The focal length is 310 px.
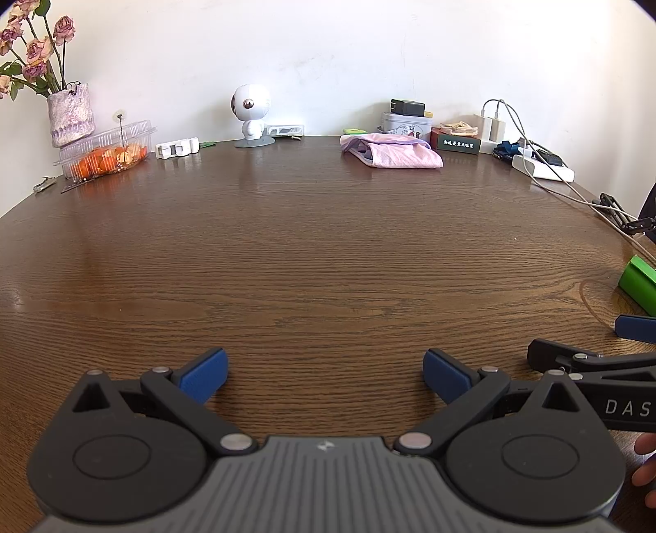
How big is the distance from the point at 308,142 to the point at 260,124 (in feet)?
0.35

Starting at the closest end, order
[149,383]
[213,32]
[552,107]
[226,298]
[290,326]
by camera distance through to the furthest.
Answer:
[149,383], [290,326], [226,298], [213,32], [552,107]

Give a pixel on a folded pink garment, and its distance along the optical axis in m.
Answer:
(394,152), 0.436 m

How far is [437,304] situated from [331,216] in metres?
0.15

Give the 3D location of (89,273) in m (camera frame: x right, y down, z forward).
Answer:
(-0.222, -0.003, 0.223)

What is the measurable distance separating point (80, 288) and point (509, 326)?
342mm

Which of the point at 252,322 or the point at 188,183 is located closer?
the point at 252,322

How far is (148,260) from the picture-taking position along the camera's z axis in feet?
0.78

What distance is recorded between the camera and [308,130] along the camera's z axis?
25.78 inches

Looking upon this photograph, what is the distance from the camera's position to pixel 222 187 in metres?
0.38

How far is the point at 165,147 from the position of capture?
1.768 feet

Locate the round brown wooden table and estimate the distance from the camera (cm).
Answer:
(312,254), 24.3 cm

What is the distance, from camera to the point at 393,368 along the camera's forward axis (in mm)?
156

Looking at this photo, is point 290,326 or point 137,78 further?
point 137,78

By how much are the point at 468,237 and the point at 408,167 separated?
0.21 metres

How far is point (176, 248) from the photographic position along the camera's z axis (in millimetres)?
253

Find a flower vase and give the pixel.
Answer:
(70, 115)

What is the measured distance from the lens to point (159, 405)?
7.3 centimetres

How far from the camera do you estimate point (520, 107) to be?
592mm

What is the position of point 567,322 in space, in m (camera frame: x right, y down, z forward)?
(0.181, 0.034, 0.178)
